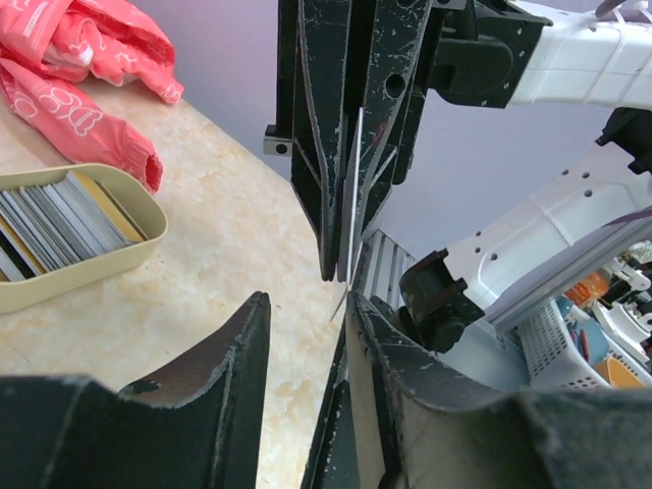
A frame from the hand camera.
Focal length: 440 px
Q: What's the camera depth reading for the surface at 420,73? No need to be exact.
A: 8in, roughly.
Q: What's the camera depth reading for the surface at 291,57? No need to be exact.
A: 8in, roughly.
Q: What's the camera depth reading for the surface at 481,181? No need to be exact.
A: 30in, roughly.
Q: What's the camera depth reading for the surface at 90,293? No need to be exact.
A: 14in, roughly.
